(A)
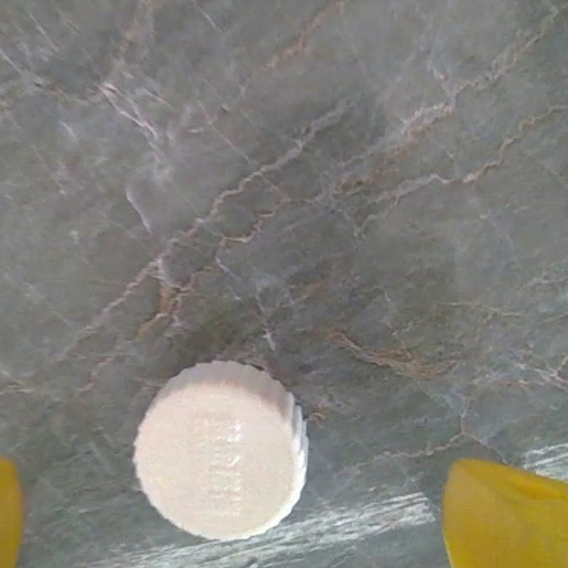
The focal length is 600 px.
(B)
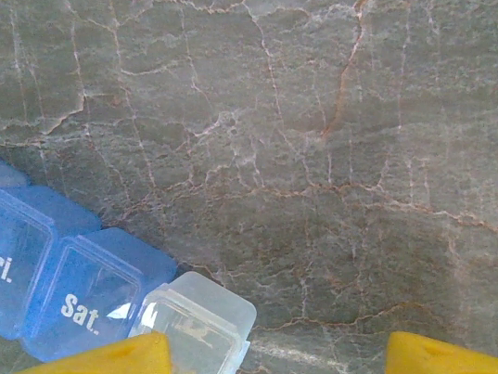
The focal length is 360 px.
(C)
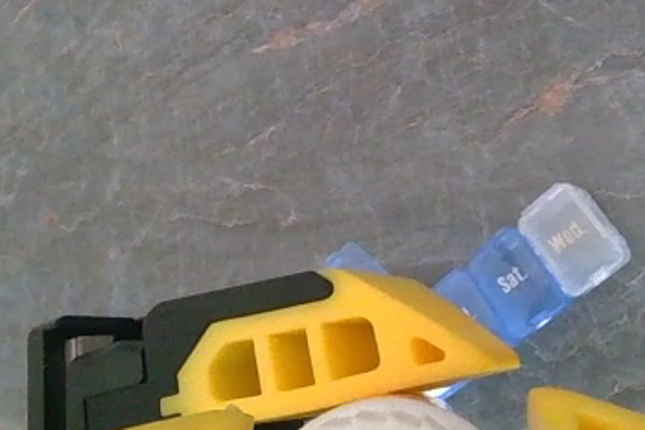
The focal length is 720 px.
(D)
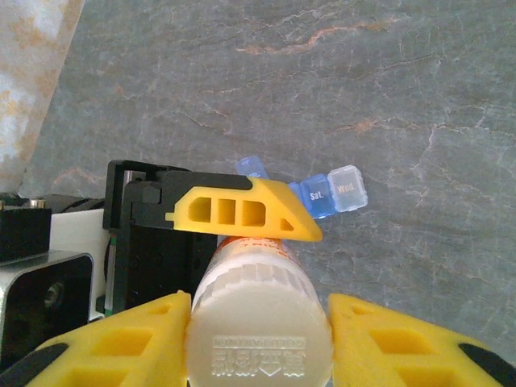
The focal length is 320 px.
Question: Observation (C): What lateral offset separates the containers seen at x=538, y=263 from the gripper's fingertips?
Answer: About 0.057 m right, I think.

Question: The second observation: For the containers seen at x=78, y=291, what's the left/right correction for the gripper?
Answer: About 0.054 m left.

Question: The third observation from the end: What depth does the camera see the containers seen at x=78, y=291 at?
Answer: About 0.097 m from the camera.

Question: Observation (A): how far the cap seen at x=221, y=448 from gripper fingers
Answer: About 0.046 m.

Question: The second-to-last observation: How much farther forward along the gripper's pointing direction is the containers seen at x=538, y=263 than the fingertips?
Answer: About 0.171 m, forward only.

